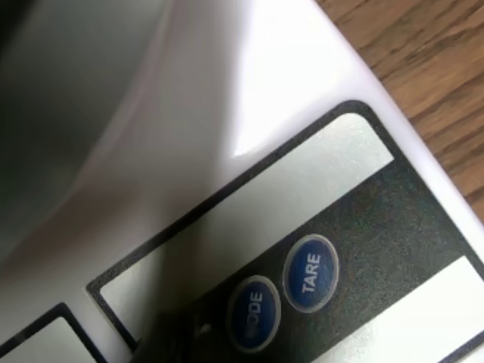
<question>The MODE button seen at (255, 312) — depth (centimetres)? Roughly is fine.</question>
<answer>10 cm</answer>
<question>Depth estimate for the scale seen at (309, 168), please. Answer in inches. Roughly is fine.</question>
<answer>4 in</answer>
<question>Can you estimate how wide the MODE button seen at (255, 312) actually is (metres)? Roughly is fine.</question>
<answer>0.01 m</answer>
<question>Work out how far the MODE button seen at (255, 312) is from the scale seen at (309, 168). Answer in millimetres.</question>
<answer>31 mm</answer>
